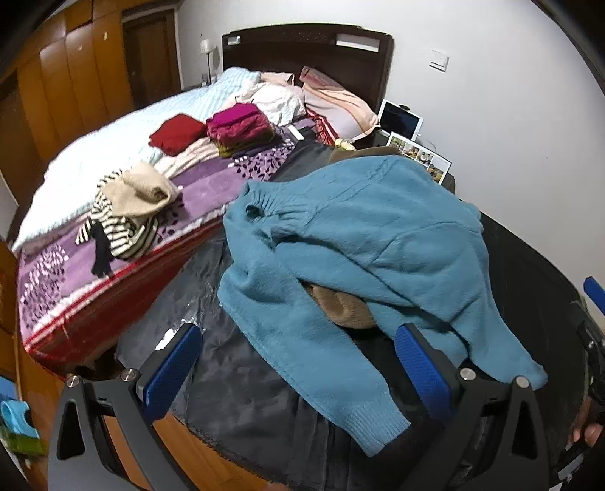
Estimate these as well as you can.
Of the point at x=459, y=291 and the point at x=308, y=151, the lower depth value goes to the point at x=459, y=291.
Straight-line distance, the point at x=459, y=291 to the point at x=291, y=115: 1.262 m.
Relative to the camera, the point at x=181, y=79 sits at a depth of 2.594 m.
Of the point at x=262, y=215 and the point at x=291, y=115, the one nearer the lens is the point at x=262, y=215.
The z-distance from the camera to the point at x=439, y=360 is 0.072 m.
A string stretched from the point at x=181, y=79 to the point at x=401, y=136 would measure 3.790 m.
